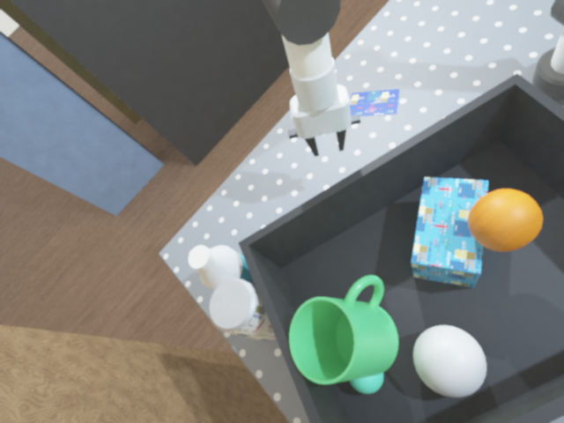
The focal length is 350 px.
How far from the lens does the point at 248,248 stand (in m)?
0.453

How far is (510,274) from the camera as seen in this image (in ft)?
1.429

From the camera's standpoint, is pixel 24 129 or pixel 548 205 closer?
pixel 548 205

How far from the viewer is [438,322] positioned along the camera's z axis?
44.3cm

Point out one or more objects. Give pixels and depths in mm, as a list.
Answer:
- box (448, 232): 413 mm
- ball (449, 361): 360 mm
- card (374, 102): 620 mm
- can (240, 310): 420 mm

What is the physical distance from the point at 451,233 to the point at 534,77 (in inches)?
11.91

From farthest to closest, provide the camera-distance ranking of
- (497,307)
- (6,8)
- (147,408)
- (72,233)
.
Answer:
(72,233) → (6,8) → (147,408) → (497,307)

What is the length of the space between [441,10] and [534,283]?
518 millimetres

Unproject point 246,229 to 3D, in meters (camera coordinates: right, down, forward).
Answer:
(-0.063, 0.032, 0.612)

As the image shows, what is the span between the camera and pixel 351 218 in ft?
1.683

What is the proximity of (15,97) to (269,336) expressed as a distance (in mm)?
1356

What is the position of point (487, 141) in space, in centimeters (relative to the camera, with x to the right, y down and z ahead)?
(29.4, -10.0, 49.6)

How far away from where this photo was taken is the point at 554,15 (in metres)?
0.436

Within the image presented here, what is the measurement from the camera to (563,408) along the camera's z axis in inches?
11.13

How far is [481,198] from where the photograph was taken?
370 mm

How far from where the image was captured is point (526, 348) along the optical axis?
40.0 cm

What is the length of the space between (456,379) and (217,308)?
0.903 ft

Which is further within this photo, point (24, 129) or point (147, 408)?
point (24, 129)
